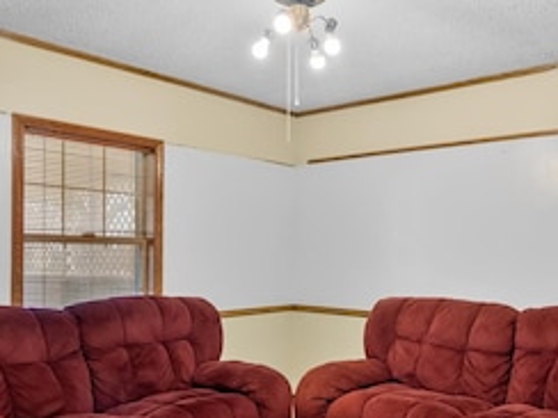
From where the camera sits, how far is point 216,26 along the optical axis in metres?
3.54

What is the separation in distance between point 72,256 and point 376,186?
225 centimetres

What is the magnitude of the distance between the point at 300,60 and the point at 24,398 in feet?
8.46

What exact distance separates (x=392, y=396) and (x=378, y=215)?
1.75 meters

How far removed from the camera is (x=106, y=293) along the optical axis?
430 cm

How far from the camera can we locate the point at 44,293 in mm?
4029

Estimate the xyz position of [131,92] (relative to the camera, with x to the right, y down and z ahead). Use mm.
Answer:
(-952, -771, 4389)

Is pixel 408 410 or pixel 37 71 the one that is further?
pixel 37 71

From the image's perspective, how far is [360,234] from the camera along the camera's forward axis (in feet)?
15.8

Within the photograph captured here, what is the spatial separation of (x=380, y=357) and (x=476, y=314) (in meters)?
0.76

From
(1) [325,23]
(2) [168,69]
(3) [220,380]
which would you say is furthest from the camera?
(2) [168,69]

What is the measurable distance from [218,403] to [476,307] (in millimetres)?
1695

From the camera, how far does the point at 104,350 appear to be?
3.57 m

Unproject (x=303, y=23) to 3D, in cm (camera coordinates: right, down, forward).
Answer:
(14, -85, 288)

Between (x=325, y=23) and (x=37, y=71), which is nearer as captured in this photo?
(x=325, y=23)

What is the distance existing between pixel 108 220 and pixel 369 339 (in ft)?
6.46

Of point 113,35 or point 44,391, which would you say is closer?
point 44,391

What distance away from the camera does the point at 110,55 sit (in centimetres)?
420

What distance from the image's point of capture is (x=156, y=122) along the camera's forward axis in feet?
14.7

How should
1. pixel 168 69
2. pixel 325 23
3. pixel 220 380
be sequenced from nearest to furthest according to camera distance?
pixel 325 23
pixel 220 380
pixel 168 69

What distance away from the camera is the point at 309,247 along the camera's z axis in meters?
5.21

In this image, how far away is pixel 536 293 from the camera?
3.68 meters

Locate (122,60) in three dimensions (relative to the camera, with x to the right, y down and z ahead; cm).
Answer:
(-98, -96, 429)
